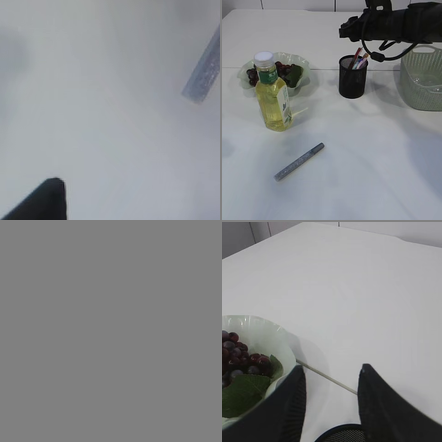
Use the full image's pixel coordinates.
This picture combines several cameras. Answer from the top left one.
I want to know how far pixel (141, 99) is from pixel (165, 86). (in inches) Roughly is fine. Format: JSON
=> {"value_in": 1}
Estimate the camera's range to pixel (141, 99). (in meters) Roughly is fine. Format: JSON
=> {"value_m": 0.33}
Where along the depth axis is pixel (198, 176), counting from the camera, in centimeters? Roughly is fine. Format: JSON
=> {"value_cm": 34}
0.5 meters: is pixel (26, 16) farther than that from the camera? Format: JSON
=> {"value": false}
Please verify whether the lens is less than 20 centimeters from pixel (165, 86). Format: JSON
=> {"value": false}
